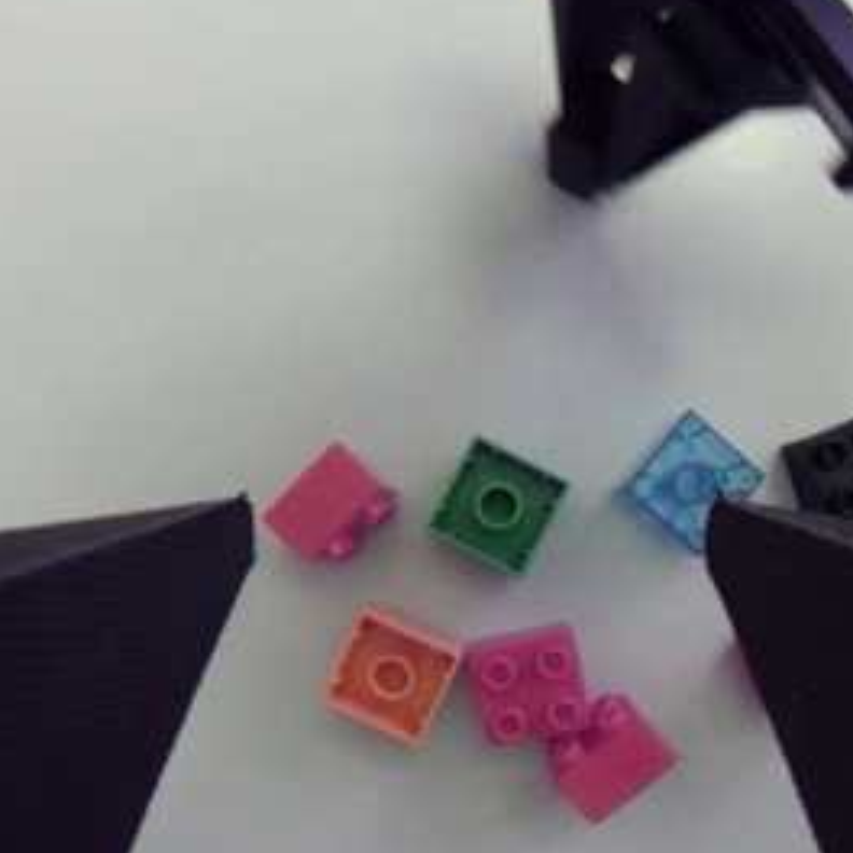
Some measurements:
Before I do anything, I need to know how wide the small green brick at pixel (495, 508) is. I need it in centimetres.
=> 3.0 cm.
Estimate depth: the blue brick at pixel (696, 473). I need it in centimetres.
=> 20.5 cm.
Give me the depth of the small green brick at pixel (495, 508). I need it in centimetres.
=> 21.0 cm.
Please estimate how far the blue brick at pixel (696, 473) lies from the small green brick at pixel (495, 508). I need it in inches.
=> 2.3 in.
